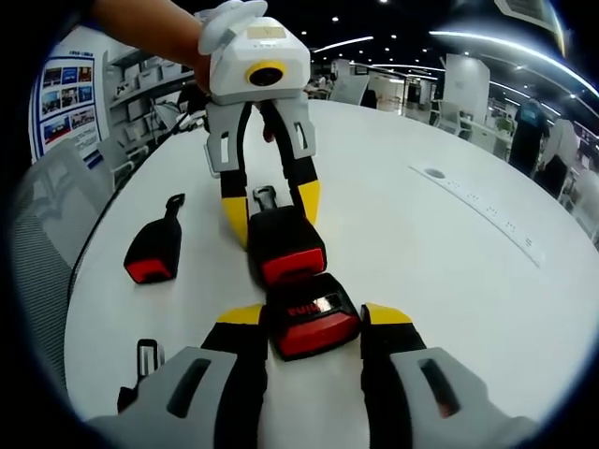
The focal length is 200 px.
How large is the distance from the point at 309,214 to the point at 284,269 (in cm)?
6.6

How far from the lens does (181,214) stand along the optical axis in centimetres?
23.0

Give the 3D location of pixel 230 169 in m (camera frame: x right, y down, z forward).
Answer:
(-0.061, -0.042, 0.152)

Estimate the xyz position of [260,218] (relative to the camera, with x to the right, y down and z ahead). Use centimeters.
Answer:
(-3.9, -0.2, 17.4)

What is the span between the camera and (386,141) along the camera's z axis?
0.471 meters

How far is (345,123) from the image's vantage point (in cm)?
63.2

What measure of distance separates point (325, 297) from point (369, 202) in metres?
0.166

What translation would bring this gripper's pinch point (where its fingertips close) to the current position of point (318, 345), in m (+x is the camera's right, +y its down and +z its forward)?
(0.004, 0.009, -0.029)

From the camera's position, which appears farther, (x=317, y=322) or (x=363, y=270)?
(x=363, y=270)

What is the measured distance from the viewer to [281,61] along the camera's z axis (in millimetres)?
97

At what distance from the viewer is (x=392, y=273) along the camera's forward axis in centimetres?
15.7

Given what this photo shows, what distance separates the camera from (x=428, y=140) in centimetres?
52.9

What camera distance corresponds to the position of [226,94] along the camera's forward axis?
11.4 cm

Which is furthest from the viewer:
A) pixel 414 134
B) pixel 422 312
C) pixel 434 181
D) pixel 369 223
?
pixel 414 134

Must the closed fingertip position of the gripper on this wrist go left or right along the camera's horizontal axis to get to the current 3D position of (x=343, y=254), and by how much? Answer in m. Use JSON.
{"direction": "right", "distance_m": 0.031}

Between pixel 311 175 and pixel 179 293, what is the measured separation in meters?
0.160

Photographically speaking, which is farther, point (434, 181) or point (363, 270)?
point (434, 181)

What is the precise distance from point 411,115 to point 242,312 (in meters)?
5.772

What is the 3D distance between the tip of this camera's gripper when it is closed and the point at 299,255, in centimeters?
4.0

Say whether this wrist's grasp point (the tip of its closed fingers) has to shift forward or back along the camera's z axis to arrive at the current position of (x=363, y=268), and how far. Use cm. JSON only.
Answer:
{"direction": "forward", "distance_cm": 3.7}

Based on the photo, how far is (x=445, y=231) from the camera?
0.643 ft

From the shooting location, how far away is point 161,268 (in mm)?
135

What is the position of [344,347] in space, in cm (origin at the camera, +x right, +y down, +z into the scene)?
(2.6, 8.4, 11.0)

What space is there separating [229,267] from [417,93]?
6.368 m

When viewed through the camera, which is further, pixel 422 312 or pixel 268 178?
pixel 268 178

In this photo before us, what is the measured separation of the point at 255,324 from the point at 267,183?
0.230m

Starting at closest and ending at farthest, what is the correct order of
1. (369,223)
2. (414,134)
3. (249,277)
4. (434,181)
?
(249,277) → (369,223) → (434,181) → (414,134)
